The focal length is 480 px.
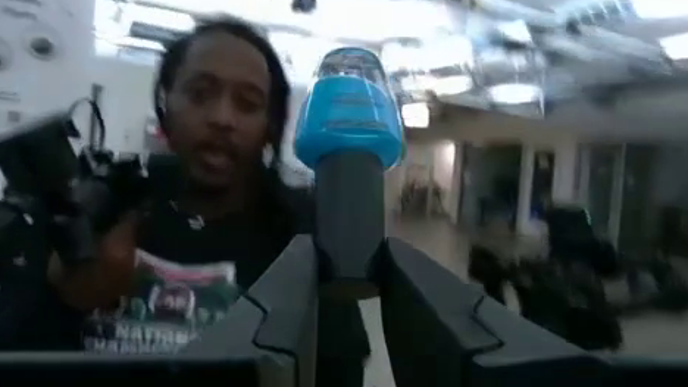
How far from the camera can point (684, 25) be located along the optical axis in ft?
11.715

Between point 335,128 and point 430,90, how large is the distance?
4204 mm

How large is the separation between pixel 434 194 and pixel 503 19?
1.511 m

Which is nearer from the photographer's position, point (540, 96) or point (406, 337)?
point (406, 337)

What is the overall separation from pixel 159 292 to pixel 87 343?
87 mm

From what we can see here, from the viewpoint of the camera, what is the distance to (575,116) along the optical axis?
3.927 metres

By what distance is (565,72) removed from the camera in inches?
156.05

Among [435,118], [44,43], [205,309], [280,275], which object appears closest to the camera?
[280,275]

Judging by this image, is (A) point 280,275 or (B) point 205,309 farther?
(B) point 205,309

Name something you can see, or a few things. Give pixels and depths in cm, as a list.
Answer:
- dark shirt (191, 292): 50.7 cm

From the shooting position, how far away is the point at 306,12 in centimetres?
343.8

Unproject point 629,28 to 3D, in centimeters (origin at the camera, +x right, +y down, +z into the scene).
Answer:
(208.9, -121.5, 363.8)

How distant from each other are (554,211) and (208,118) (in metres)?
0.509

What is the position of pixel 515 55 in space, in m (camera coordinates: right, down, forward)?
(1.353, -1.106, 3.884)

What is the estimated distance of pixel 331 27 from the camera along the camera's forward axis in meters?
3.570

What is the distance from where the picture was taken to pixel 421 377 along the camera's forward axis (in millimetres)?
77

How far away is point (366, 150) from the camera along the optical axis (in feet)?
0.357

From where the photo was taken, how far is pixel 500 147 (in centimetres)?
411.0
